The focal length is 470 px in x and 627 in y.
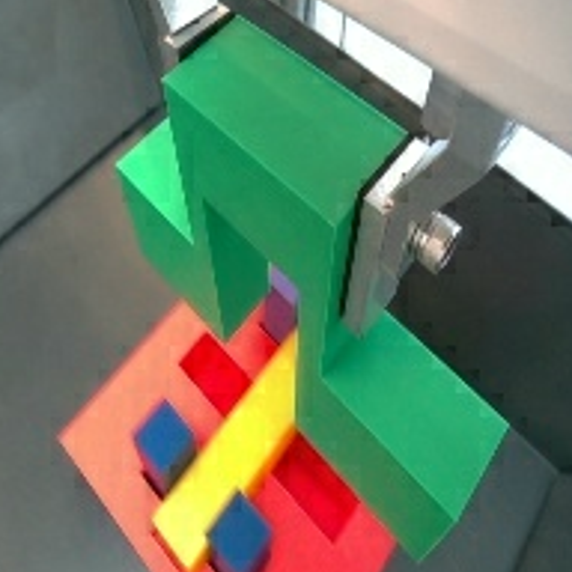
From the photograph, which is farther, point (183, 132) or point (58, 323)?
point (58, 323)

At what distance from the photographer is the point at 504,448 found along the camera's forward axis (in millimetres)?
432

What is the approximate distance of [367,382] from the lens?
155mm

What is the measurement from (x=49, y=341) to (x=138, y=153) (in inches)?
11.90

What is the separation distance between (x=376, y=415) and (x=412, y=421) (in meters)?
0.011

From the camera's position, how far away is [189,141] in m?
0.142

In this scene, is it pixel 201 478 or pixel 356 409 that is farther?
pixel 201 478

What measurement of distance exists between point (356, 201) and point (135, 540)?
284 millimetres

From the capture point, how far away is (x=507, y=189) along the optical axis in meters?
0.347

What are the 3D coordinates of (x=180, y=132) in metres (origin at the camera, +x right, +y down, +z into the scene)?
(-0.033, -0.035, 0.143)

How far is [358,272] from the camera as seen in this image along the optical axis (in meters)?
0.123

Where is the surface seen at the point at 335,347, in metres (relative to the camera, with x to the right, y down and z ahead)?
(0.016, 0.015, 0.151)

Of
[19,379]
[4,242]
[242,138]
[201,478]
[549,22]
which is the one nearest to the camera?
[549,22]

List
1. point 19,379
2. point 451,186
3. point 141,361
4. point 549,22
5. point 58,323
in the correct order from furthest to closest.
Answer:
point 58,323 > point 19,379 > point 141,361 > point 451,186 > point 549,22

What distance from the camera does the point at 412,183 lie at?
10.5cm

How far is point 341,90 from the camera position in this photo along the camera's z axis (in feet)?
0.432

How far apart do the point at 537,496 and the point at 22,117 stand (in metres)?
0.588

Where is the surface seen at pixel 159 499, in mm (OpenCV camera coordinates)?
(-95, 120, 336)

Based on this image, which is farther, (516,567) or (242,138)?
(516,567)

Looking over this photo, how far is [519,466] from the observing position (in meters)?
0.426

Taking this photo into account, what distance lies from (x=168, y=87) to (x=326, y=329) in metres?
0.070

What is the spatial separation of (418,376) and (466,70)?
0.322 ft

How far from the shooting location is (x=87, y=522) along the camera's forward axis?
0.371 metres
